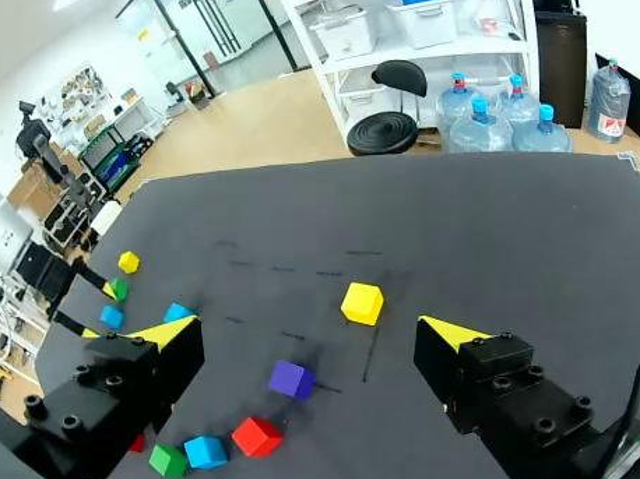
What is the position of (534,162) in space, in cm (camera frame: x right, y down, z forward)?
(29.7, -10.0, 31.9)

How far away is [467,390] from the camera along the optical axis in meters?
0.066

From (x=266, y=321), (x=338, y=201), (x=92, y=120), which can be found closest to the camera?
(x=266, y=321)

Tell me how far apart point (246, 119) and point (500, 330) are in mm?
3243

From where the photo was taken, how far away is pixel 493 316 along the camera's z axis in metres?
0.238

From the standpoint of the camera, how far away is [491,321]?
23.6 centimetres

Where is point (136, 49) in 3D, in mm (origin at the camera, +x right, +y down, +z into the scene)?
(-3096, -3106, 3441)

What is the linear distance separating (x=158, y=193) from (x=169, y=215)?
17.3 centimetres

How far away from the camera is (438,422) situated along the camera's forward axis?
0.202 meters

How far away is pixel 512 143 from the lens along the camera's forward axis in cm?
87.3

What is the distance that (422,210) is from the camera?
351mm

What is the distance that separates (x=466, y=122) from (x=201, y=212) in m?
0.977

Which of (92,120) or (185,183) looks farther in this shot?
(92,120)

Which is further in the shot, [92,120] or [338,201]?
[92,120]

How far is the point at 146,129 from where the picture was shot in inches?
150.70

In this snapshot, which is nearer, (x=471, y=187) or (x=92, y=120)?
(x=471, y=187)

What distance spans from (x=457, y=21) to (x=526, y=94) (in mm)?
624

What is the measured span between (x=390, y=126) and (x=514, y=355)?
4.064ft

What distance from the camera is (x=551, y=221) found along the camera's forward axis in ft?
0.860

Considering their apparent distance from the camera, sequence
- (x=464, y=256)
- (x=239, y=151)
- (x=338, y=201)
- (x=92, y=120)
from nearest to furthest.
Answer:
(x=464, y=256) < (x=338, y=201) < (x=239, y=151) < (x=92, y=120)

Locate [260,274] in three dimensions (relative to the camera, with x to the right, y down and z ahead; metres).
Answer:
(-0.080, 0.048, 0.393)

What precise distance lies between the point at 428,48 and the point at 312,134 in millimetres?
1255

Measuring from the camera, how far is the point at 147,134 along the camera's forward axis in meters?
3.753
